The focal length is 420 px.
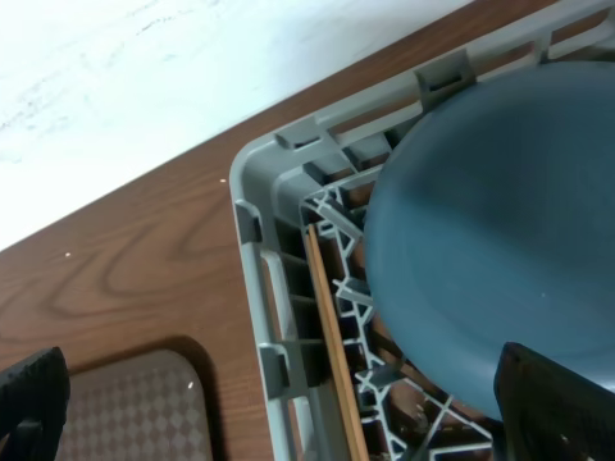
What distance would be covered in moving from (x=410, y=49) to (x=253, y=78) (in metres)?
0.140

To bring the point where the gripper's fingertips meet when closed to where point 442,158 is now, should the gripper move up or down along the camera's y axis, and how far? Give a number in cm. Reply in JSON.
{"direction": "up", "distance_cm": 7.3}

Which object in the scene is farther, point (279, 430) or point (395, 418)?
point (395, 418)

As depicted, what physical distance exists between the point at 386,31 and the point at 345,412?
30.9 cm

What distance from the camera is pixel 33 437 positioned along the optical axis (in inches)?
3.11

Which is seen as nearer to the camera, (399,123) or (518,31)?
(518,31)

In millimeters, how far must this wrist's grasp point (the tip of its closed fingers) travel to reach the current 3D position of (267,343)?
156

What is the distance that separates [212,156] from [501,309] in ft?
1.035

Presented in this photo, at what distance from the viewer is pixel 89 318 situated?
44.4 cm

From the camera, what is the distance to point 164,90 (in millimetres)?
354

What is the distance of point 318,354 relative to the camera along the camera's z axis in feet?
0.975

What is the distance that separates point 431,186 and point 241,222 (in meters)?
0.123

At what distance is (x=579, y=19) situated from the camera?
22.0cm

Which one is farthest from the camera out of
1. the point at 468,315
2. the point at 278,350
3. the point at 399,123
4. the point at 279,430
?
the point at 399,123

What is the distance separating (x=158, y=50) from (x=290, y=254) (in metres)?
0.188

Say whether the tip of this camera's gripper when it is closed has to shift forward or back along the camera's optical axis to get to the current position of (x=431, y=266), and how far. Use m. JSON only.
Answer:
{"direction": "forward", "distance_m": 0.125}

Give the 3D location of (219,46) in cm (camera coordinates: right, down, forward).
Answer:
(-7.0, -14.7, 32.8)

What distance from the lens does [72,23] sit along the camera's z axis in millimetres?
274

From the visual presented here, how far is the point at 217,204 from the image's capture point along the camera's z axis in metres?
0.409

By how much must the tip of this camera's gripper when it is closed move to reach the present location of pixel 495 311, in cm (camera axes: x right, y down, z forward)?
(9.5, 0.4, 10.8)

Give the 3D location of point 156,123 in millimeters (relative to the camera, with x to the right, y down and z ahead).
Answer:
(-145, -103, 391)

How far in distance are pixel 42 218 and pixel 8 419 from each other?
0.508m

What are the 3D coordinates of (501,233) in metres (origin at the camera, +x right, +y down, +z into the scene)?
(0.094, 0.002, 0.207)

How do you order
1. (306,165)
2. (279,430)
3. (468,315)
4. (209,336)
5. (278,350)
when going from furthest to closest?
1. (209,336)
2. (306,165)
3. (278,350)
4. (279,430)
5. (468,315)

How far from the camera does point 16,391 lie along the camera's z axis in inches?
2.81

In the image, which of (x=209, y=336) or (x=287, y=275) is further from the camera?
(x=209, y=336)

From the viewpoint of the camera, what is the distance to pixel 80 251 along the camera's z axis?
0.474 meters
